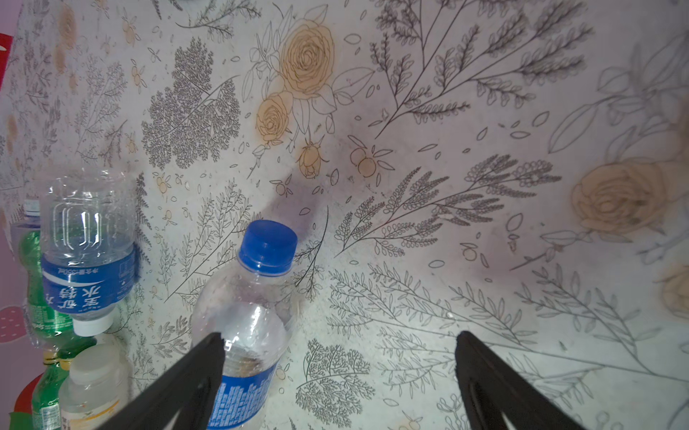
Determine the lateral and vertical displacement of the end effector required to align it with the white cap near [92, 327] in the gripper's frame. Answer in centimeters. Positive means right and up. -25.3, -12.5
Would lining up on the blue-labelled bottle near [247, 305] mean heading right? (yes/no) No.
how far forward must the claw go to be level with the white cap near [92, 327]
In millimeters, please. 111
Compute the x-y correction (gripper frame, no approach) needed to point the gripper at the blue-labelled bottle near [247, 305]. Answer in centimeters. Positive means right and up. -5.4, -2.4
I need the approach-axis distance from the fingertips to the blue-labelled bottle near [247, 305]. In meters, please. 0.043
